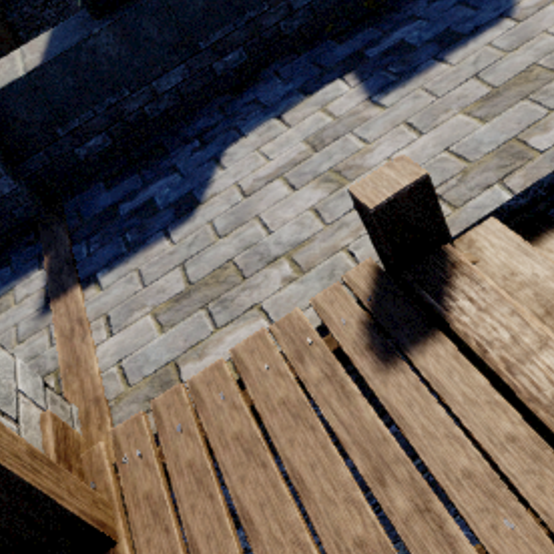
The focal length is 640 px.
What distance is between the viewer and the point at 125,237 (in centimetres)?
523

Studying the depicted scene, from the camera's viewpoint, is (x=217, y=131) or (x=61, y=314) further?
(x=217, y=131)

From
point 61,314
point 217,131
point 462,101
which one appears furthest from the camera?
point 217,131

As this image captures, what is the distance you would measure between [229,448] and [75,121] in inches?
159

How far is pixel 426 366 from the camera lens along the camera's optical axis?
2.86m

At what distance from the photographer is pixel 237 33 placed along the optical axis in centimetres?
609

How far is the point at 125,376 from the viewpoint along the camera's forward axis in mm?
4017

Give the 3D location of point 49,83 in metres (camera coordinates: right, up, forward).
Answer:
(-1.95, 1.67, 5.77)

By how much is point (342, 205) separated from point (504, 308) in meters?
1.63

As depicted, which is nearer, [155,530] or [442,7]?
[155,530]

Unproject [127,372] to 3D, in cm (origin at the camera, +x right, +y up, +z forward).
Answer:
(-90, -59, 403)

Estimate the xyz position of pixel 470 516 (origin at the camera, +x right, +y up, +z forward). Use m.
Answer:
(0.72, -0.89, 2.30)

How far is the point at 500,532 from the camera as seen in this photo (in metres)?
2.22

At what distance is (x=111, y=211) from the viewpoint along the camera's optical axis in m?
5.65

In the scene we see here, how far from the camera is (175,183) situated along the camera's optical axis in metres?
5.45

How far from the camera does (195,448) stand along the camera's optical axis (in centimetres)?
313

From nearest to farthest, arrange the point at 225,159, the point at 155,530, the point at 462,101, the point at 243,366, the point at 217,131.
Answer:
the point at 155,530
the point at 243,366
the point at 462,101
the point at 225,159
the point at 217,131

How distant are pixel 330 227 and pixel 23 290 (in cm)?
269

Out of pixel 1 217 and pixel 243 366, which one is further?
pixel 1 217

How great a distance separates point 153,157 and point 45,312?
183 cm

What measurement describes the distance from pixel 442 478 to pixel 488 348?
24.5 inches

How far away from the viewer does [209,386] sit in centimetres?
338

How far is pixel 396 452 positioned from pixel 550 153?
216 centimetres
